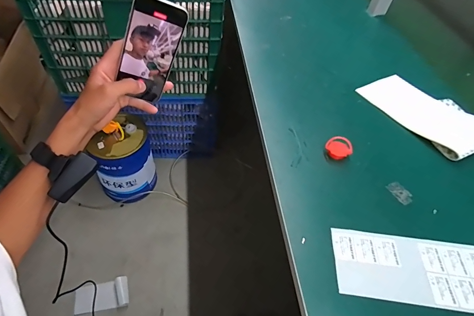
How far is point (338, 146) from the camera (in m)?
0.523
